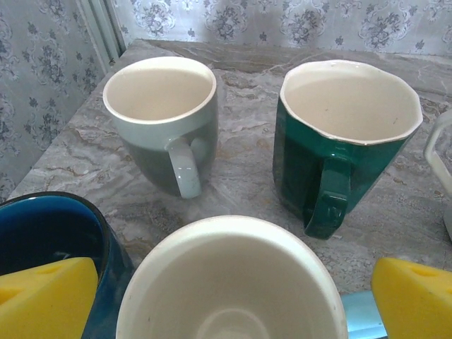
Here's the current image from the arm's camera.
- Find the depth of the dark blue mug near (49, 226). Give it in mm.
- 174 millimeters, roughly.
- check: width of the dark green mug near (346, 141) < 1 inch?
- no
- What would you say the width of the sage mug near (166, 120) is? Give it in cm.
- About 7.2 centimeters across.
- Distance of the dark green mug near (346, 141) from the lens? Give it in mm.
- The camera is 144 millimeters from the dark green mug near (346, 141).
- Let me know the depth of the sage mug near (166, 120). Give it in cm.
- I'd say 17.5 centimeters.
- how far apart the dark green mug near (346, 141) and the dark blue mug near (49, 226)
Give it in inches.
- I'd say 7.3 inches.
